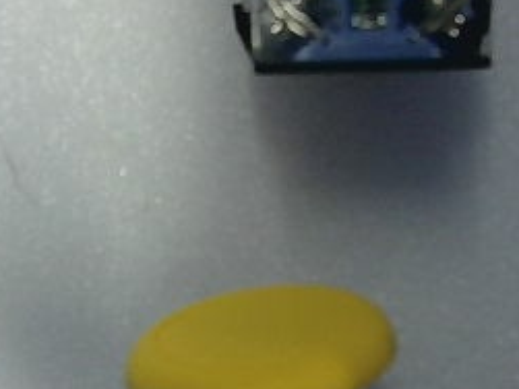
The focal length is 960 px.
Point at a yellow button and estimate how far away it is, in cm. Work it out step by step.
Location: (271, 352)
Opposite edges: (128, 373), (394, 337)
Size in pixels = √((394 - 128)² + (373 - 337)²) = 268 px
Real size ≈ 4.2 cm
Depth = focal length × real size / size in pixels = 960 × 4.2 / 268 = 15.0 cm
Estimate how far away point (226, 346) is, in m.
0.150
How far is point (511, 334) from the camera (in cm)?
17.4
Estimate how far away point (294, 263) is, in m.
0.172
